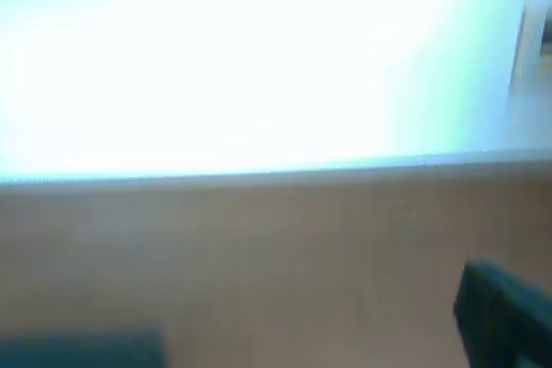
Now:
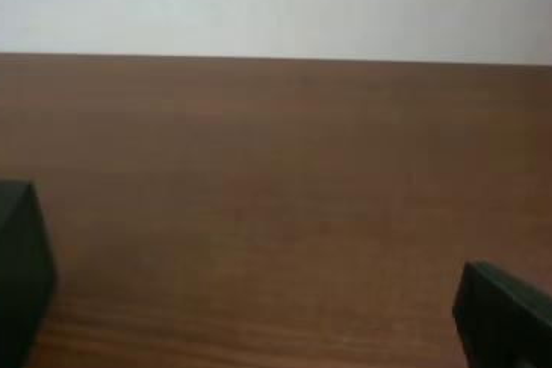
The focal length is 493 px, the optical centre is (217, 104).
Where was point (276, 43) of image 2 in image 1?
[283, 160]
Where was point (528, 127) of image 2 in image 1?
[463, 228]
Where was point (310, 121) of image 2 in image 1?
[313, 235]
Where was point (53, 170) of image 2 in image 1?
[145, 293]
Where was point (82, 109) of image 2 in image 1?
[152, 236]
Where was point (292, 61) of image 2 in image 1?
[296, 173]
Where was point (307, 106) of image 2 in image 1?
[310, 220]
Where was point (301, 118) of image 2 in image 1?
[306, 232]
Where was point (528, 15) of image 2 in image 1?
[465, 131]
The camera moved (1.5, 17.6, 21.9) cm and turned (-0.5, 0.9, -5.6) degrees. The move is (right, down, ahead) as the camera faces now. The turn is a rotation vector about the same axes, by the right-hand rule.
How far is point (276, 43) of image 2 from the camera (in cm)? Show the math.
In image 1: (283, 160)
Lens distortion: small
With the camera's turn undone = (283, 160) rotated by (0.5, -0.9, 5.6) degrees = (270, 161)
Parallax in y = 161 - 43 = 118 px
Pixels from centre = 161 - 104 = 57 px
Depth = (focal length × move down - pixels from centre × move ahead) / parallax = (493 × 17.6 - 57 × 21.9) / 118 = (8676.8 - 1248.3) / 118 = 7428.5 / 118 = 63.0 cm
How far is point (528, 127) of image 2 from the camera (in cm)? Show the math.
In image 1: (463, 228)
Lens distortion: small
With the camera's turn undone = (463, 228) rotated by (0.5, -0.9, 5.6) degrees = (440, 245)
Parallax in y = 245 - 127 = 118 px
Pixels from centre = 245 - 104 = 141 px
Depth = (focal length × move down - pixels from centre × move ahead) / parallax = (493 × 17.6 - 141 × 21.9) / 118 = (8676.8 - 3087.9) / 118 = 5588.9 / 118 = 47.4 cm
